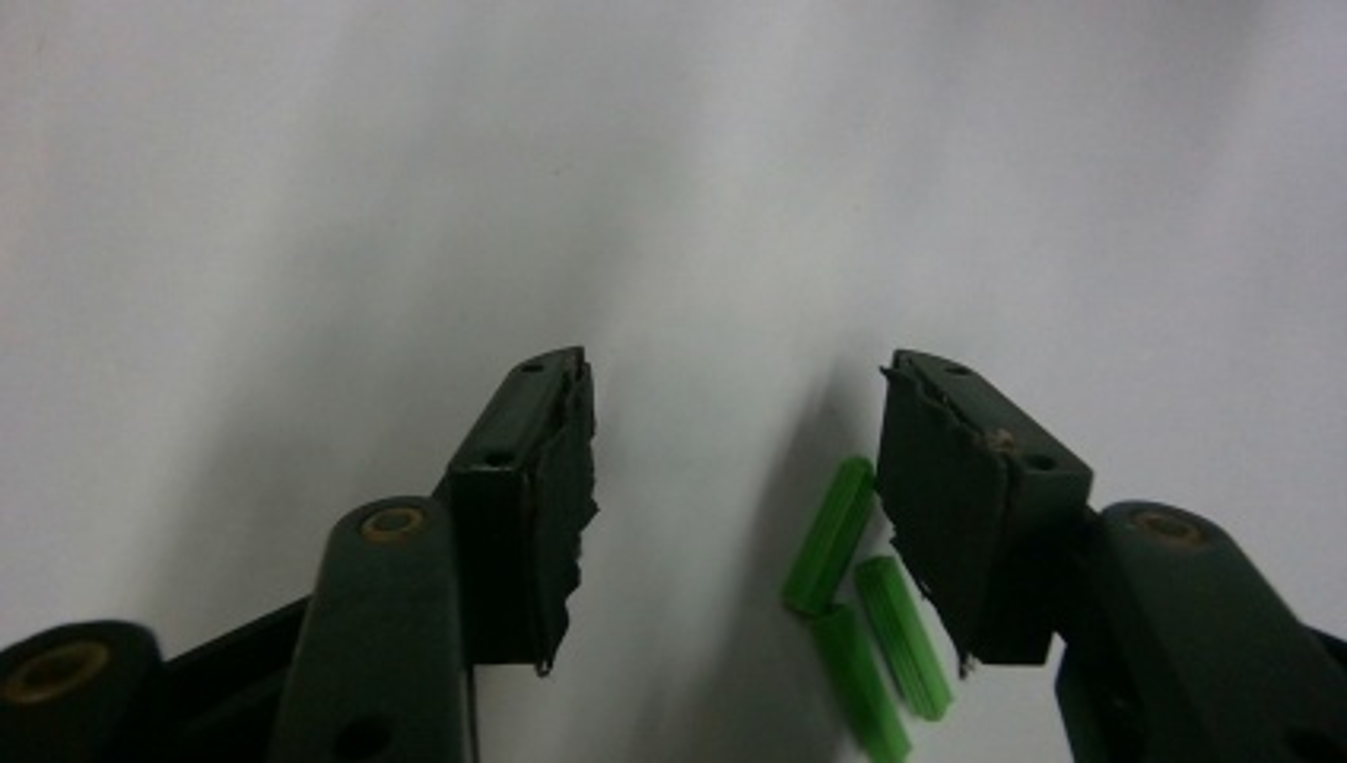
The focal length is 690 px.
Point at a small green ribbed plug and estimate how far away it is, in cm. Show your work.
Pixel: (891, 608)
Edge pixels: (869, 560), (936, 718)
Apparent size = sqrt((936 - 869)^2 + (718 - 560)^2) = 172 px
Physical size ≈ 2.5 cm
Depth = focal length * physical size / apparent size = 690 * 2.5 / 172 = 10.0 cm
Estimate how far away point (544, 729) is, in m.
0.108
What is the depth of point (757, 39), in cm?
12.2
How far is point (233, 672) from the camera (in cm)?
6.0
